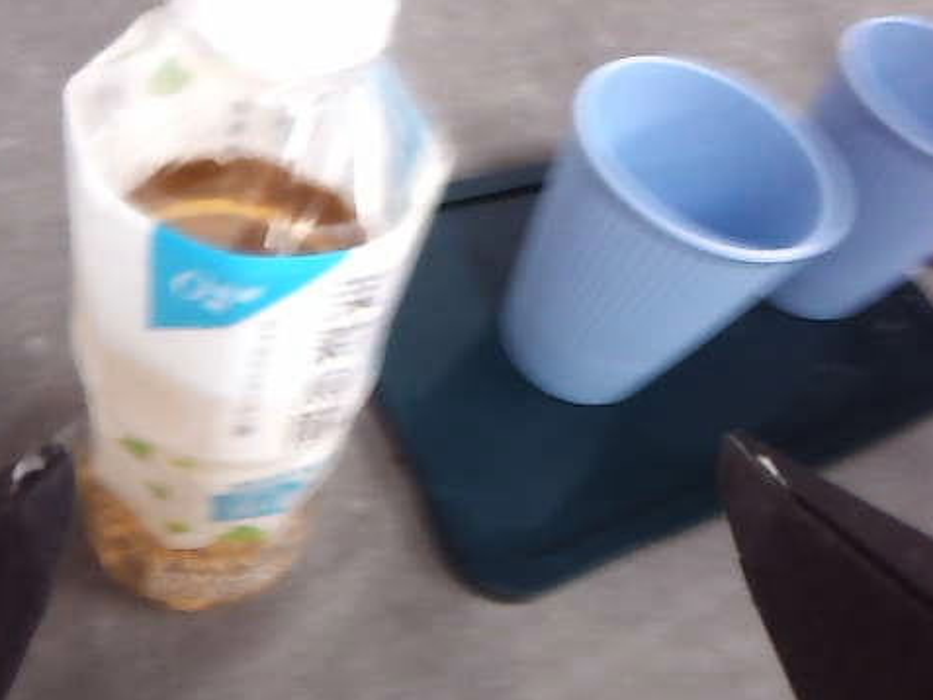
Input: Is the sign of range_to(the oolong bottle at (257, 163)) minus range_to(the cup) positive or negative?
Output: negative
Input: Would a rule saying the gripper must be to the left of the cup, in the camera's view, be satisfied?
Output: yes
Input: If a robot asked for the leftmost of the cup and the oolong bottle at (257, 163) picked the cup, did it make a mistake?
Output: yes
